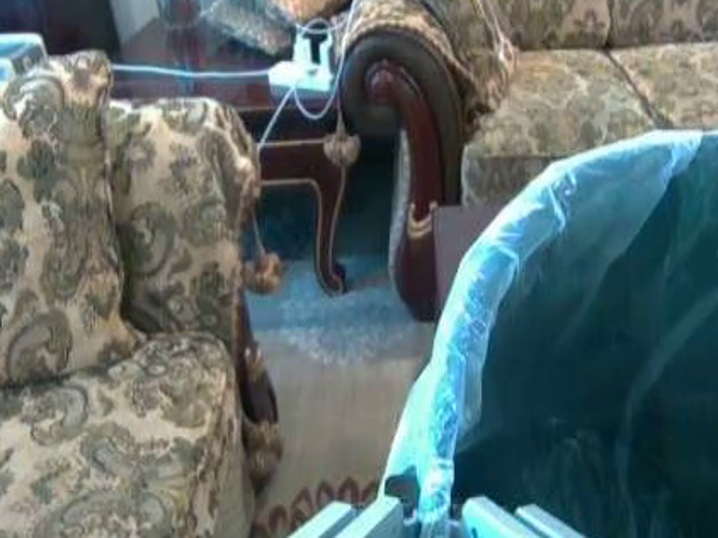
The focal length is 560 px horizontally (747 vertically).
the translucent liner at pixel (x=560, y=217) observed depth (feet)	0.6
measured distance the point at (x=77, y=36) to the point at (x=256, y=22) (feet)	2.6
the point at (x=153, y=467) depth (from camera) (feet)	2.5
